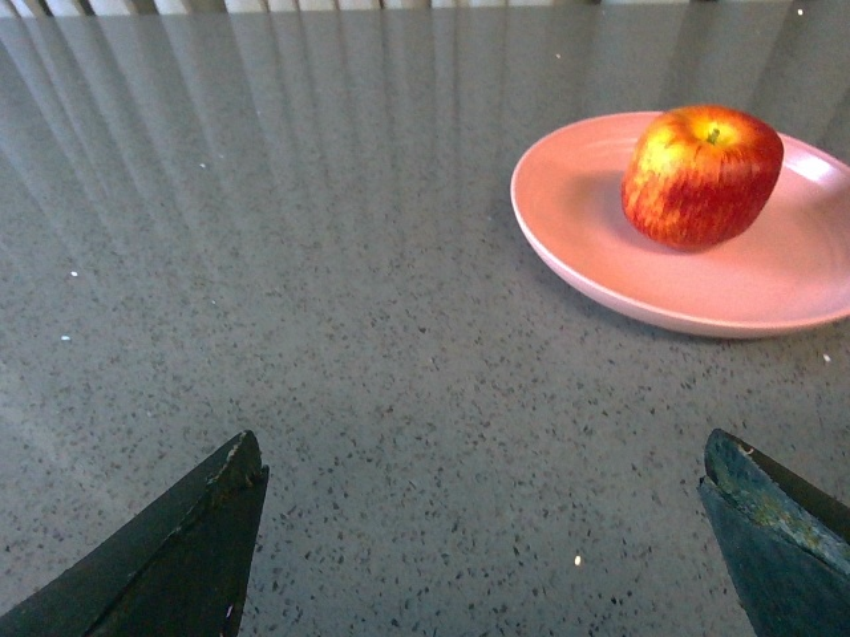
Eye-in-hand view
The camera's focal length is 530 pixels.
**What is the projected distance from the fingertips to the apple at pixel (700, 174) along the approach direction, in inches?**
6.7 inches

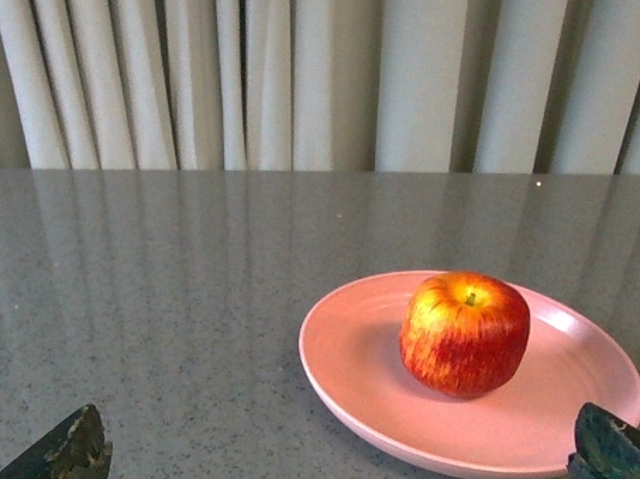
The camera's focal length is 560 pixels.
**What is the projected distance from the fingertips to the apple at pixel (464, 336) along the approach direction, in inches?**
6.5 inches

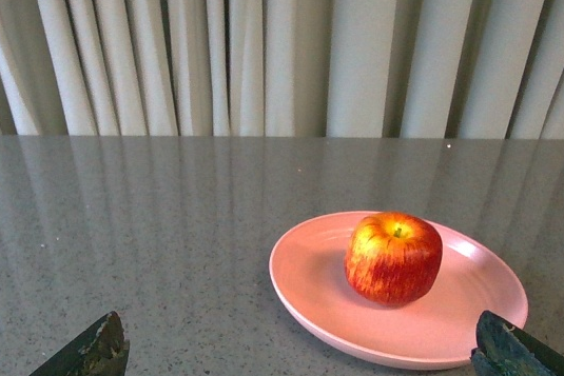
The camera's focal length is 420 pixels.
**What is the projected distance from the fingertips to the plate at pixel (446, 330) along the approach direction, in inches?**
5.9 inches

